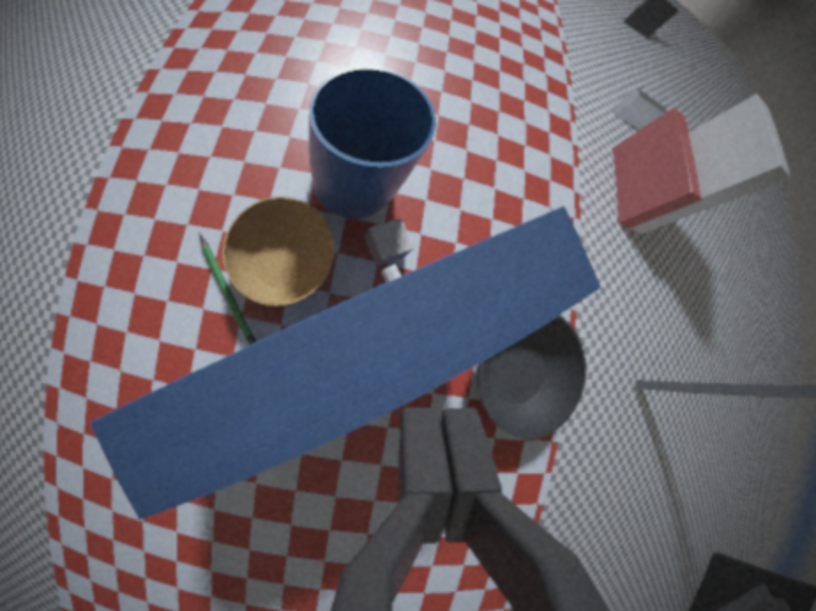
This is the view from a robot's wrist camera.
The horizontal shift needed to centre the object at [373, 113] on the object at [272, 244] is 10.1 cm.
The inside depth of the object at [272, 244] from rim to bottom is 3.5 cm.
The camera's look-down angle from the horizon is 74 deg.
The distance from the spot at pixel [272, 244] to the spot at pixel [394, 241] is 10.5 cm.
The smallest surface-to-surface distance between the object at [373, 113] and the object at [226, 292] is 10.5 cm.
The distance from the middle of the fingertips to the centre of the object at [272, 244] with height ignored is 12.1 cm.
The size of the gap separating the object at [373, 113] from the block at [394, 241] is 1.5 cm.
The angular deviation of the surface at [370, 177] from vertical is 0 deg.
